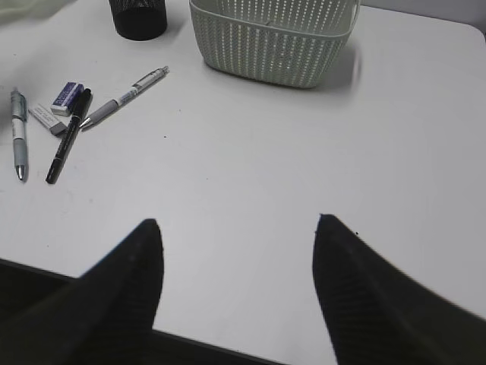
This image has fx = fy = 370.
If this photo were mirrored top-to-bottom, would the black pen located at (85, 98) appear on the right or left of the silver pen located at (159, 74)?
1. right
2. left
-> 2. left
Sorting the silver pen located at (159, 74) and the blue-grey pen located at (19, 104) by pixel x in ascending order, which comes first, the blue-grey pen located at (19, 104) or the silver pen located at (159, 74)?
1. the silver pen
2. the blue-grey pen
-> 2. the blue-grey pen
